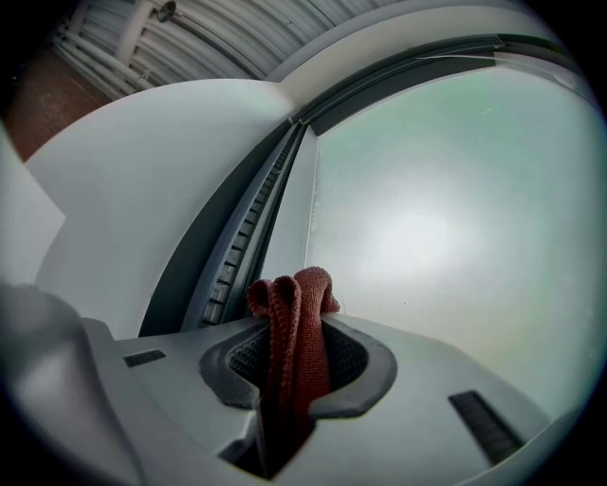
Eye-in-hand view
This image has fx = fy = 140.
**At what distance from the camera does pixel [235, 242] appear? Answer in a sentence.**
Looking through the camera, pixel [235, 242] is about 4.2 inches away.

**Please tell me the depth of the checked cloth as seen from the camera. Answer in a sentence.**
I can't find the checked cloth in this picture.

